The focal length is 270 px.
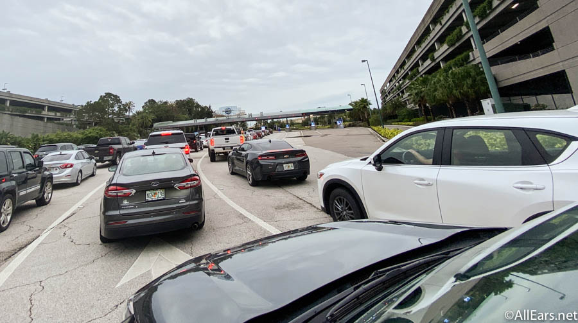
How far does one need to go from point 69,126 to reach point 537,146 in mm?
75265

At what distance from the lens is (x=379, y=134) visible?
31.3m

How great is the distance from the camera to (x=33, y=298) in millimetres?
3010

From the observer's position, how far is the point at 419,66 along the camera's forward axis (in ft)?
166

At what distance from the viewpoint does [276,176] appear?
829 centimetres

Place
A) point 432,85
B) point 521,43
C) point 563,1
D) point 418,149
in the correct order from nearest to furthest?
1. point 418,149
2. point 563,1
3. point 521,43
4. point 432,85

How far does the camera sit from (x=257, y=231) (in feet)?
15.4

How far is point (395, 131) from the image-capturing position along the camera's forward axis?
24.9m

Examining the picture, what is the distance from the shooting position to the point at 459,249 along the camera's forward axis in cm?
167

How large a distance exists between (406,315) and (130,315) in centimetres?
139

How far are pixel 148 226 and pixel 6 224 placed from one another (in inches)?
160

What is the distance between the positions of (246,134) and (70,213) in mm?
34749

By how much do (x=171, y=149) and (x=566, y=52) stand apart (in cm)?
2690

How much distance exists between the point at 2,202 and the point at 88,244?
2.61m

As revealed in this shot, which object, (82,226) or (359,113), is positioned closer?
(82,226)

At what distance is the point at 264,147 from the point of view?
899cm

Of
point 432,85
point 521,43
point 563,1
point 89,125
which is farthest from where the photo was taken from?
point 89,125

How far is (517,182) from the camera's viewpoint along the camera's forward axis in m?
2.40

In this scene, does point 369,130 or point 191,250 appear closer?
point 191,250

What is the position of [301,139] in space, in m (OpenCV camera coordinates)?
(1.75, -3.14, 37.62)

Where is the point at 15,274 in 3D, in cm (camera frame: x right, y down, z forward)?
(-367, 152, 362)

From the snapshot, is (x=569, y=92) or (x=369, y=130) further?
(x=369, y=130)

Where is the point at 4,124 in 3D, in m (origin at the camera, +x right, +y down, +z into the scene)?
(-43.08, -5.63, 40.78)
